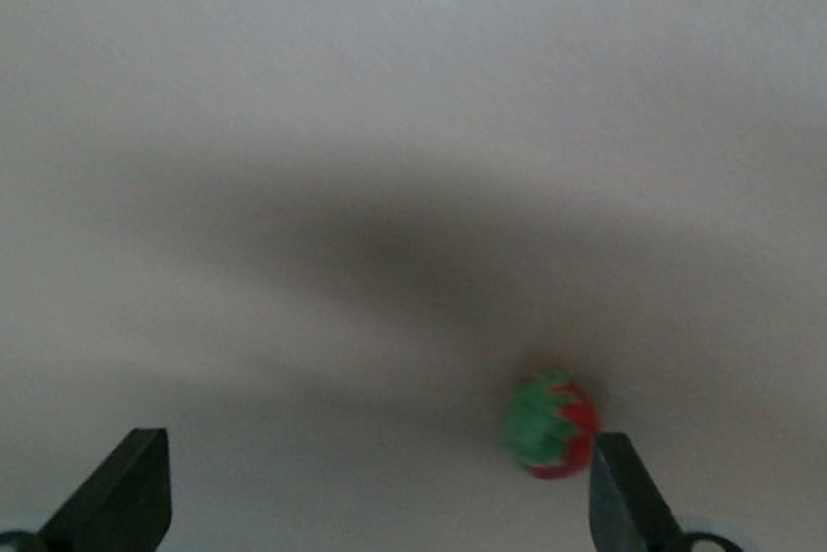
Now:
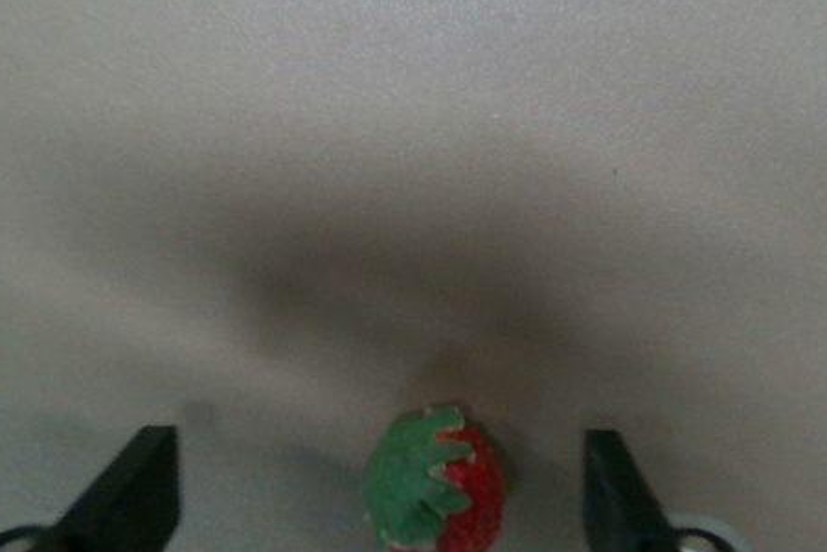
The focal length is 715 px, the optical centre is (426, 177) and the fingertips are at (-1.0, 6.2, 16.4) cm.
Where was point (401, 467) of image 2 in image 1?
[528, 412]
